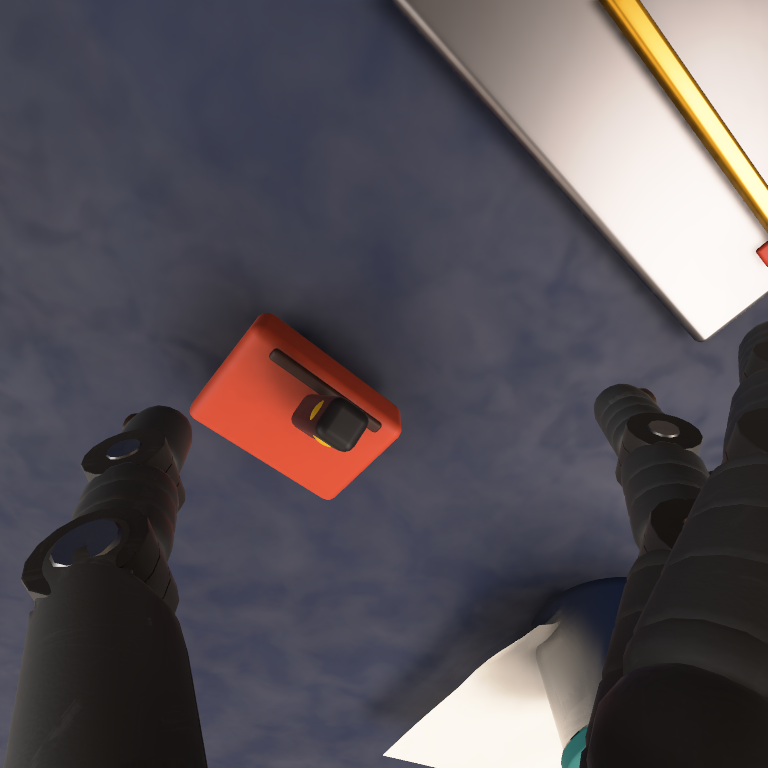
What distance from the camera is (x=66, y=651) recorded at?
0.07 m

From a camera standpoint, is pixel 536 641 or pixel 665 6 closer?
pixel 665 6

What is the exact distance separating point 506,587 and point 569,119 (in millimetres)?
285

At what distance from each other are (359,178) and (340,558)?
234mm

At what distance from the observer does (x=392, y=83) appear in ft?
0.58

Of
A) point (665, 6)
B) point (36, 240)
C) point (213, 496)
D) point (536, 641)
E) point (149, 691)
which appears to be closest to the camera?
point (149, 691)

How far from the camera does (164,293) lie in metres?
0.22

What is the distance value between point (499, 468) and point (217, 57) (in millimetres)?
240

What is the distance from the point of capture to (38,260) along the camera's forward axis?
20.9cm

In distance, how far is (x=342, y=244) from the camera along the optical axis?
20.6cm

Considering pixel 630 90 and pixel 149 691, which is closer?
pixel 149 691

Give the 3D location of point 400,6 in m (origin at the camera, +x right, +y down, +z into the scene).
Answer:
(0.006, -0.133, 0.158)

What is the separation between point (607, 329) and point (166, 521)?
0.696ft

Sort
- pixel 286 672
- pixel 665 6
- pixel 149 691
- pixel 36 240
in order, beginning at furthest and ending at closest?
pixel 286 672 > pixel 36 240 > pixel 665 6 > pixel 149 691

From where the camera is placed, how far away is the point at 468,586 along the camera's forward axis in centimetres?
31.6

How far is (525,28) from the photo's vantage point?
0.16 meters

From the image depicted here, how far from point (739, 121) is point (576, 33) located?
0.241 feet

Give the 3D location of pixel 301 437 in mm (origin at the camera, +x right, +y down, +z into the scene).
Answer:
(-39, 25, 212)

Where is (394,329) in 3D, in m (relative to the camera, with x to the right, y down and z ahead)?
(0.005, -0.027, 0.225)

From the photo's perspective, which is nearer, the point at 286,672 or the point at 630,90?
the point at 630,90

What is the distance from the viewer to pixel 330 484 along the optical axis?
226mm

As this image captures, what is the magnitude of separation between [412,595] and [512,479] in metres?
0.12

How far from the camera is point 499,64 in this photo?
6.46 inches
